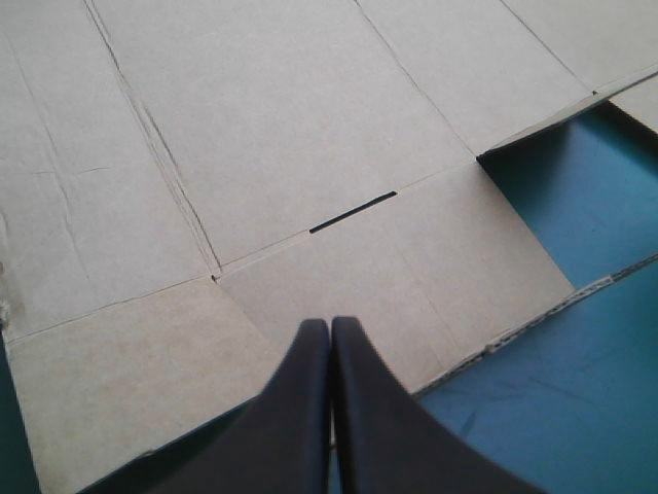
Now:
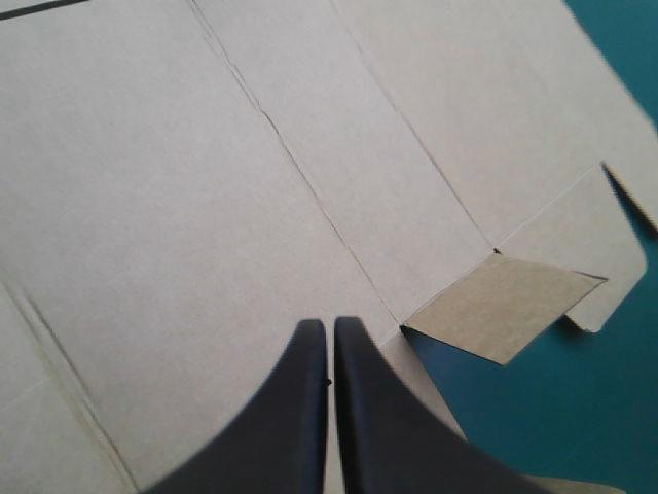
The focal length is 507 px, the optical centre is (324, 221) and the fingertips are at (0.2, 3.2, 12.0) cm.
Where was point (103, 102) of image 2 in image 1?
out of view
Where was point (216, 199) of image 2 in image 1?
[298, 51]
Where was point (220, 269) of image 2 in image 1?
[297, 101]
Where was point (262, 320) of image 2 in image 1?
[334, 142]
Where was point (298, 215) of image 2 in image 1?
[373, 65]
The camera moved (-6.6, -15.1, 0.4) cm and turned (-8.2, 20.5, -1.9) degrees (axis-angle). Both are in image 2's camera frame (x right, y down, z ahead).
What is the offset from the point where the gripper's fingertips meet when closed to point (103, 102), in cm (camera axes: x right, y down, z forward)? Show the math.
Match in image 1: out of view, so can't triangulate
Estimated depth ≈ 28.4 cm
Right of the camera = (x - centre x) · depth / focal length = (103 - 324) · 28.4 / 507 = -12.4 cm
Down from the camera = (y - centre y) · depth / focal length = (102 - 221) · 28.4 / 507 = -6.7 cm
From the fingertips = (right, down, depth) - fingertips = (-12.4, -6.7, 28.4) - (0.2, 3.2, 12.0) = (-12.6, -9.9, 16.4) cm
Between the fingers? no
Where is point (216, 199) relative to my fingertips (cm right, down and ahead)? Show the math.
Match in image 1: (298, 51)
Lens distortion: small
Corrected for the turn = (298, 51) rotated by (8.2, -20.5, 1.9) degrees = (104, -59)
Disparity in y = -59 - 199 = -258 px
Pixels from centre = -59 - 221 = -280 px
Depth = (focal length · move down - pixels from centre · move ahead) / disparity = (507 · (-15.1) - (-280) · 0.4) / (-258) = (-7655.7 - (-112)) / (-258) = -7543.7 / (-258) = 29.2 cm
Right of the camera = (x - centre x) · depth / focal length = (216 - 324) · 29.2 / 507 = -6.2 cm
Down from the camera = (y - centre y) · depth / focal length = (199 - 221) · 29.2 / 507 = -1.3 cm
From the fingertips = (right, down, depth) - fingertips = (-6.2, -1.3, 29.2) - (0.2, 3.2, 12.0) = (-6.4, -4.5, 17.2) cm
Between the fingers? no
